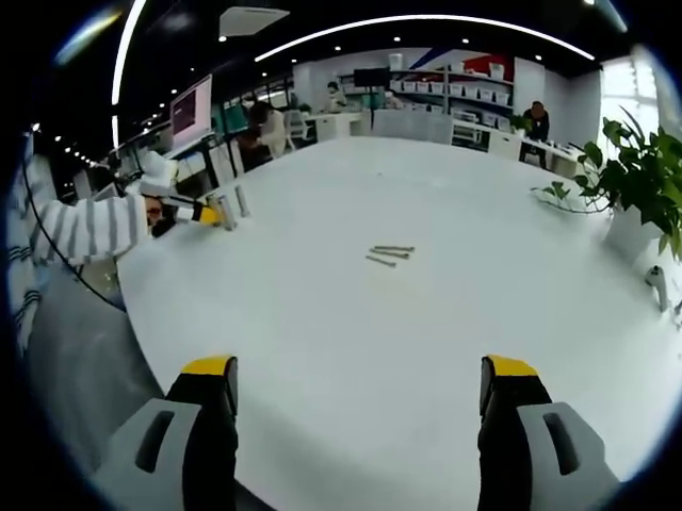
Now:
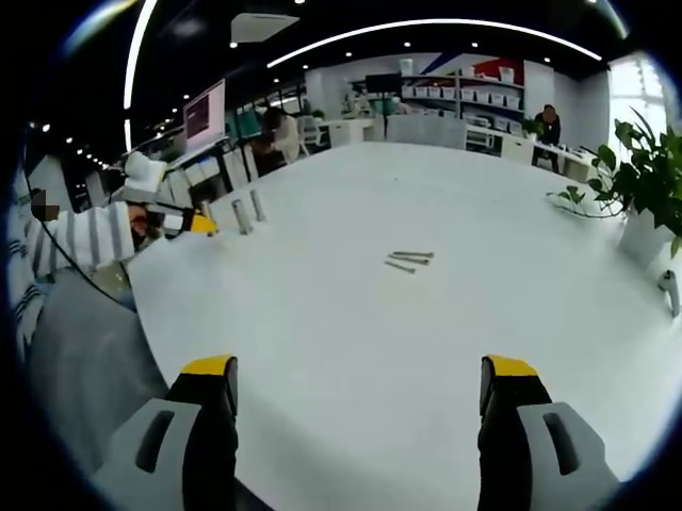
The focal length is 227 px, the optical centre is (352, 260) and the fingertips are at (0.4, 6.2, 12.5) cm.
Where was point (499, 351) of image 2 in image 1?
[497, 351]
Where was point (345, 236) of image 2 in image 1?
[329, 232]
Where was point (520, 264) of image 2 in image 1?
[504, 260]
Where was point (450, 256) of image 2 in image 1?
[435, 251]
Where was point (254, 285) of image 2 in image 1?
[241, 281]
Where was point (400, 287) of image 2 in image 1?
[386, 283]
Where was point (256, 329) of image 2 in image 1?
[245, 325]
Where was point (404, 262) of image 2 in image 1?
[385, 257]
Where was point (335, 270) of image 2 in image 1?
[319, 265]
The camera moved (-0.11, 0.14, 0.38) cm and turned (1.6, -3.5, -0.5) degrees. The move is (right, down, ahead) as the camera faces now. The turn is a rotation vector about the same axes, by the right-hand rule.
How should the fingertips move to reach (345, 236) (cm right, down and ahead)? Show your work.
In image 1: (329, 232)
Lens distortion: small
Without the rotation = (329, 232) rotated by (-1.6, 3.5, 0.5) degrees = (343, 238)
Shift in x = 343 − 345 = -2 px, too small to triangulate
Depth by eye ≈ 33.7 cm
Right of the camera ≈ -0.9 cm
Down from the camera ≈ -3.5 cm
From the fingertips = (right, down, depth) − fingertips = (-0.9, -3.5, 33.7) − (0.4, 6.2, 12.5) = (-1.3, -9.7, 21.2) cm
Would closing now pinch that exact spot? no
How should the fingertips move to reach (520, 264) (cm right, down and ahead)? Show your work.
In image 1: (504, 260)
Lens distortion: too large to triangulate
Depth by eye ≈ 24.6 cm
Right of the camera ≈ 22.9 cm
Down from the camera ≈ 0.6 cm
From the fingertips = (right, down, depth) − fingertips = (22.9, 0.6, 24.6) − (0.4, 6.2, 12.5) = (22.5, -5.6, 12.1) cm
Would closing now pinch that exact spot? no
